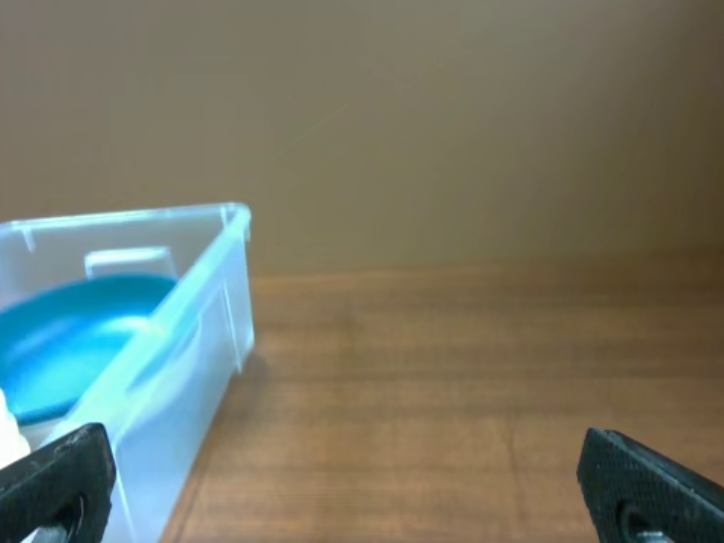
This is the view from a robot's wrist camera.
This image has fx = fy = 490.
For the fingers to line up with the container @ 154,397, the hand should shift 12 centimeters to the left.
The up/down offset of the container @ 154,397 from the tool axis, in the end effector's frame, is 11 centimeters down.
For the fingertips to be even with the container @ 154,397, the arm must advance 15 centimeters.
